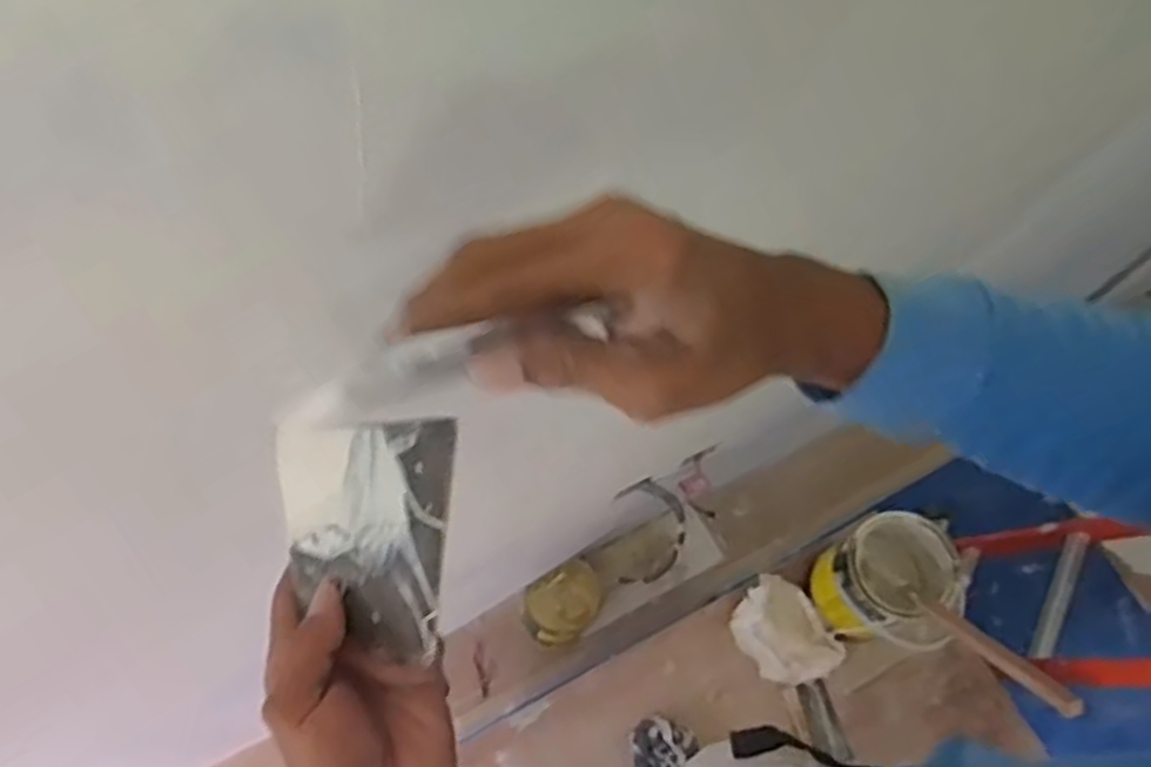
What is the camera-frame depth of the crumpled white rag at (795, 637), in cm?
158.3
